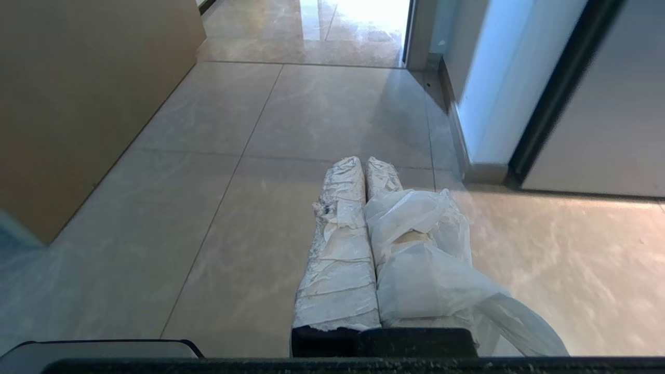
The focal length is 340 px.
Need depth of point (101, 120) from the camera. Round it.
About 1.03 metres
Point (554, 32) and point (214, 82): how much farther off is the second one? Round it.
About 0.75 metres
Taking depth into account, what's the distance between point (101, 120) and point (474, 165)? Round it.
About 1.13 metres
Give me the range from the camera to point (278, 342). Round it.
About 0.71 metres
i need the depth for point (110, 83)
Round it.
About 1.05 metres
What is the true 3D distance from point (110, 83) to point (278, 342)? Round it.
About 0.95 metres
